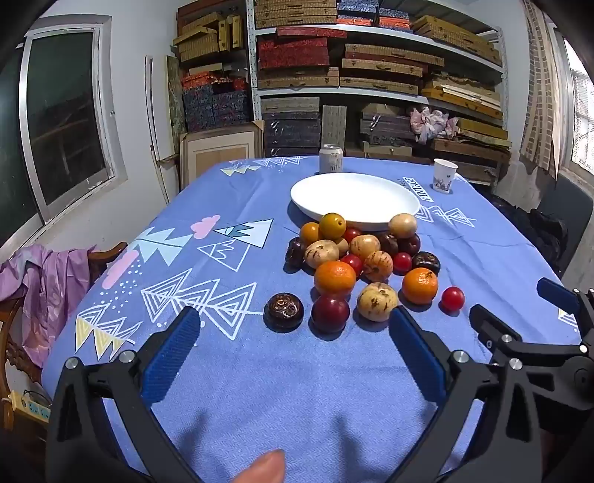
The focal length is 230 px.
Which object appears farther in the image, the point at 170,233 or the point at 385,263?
the point at 170,233

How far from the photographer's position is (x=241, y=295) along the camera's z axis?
0.275 metres

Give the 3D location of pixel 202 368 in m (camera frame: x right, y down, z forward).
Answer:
(-0.091, 0.124, 0.191)

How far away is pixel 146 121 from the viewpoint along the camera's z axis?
1.142 metres

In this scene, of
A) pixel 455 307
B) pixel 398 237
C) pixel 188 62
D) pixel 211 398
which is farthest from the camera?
pixel 188 62

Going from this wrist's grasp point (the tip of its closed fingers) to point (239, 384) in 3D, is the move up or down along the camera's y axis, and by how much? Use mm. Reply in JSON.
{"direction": "down", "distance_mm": 95}

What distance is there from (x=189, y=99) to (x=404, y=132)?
1.620 m

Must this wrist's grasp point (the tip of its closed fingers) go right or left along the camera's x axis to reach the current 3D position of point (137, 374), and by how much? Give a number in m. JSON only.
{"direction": "left", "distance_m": 0.055}

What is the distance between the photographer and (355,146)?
4.979 ft

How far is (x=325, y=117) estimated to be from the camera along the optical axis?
4.495ft

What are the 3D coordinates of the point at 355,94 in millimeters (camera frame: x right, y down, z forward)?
(419, -1011, 1260)

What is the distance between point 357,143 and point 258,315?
1.583 metres

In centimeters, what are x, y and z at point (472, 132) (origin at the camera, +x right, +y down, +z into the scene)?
(123.9, -77.4, 107.0)

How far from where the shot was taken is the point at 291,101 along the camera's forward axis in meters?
1.332

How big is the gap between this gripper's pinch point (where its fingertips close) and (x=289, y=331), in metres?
0.115

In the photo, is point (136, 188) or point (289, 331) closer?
point (289, 331)

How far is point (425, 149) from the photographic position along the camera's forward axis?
1302 millimetres

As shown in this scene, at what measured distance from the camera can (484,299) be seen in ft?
0.751

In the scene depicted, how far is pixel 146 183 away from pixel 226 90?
959 mm

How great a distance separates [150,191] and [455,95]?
2.201 metres

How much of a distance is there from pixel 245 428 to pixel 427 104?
1775 millimetres

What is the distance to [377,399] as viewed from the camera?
158 mm

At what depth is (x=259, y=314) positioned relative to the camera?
0.251 metres

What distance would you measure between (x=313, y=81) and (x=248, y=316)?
148.8 cm

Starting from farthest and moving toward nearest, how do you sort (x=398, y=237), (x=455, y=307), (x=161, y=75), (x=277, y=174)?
(x=161, y=75), (x=277, y=174), (x=398, y=237), (x=455, y=307)

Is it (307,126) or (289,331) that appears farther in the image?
(307,126)

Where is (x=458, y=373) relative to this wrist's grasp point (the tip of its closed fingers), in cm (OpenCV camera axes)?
(5.6, 0.9, -7.7)
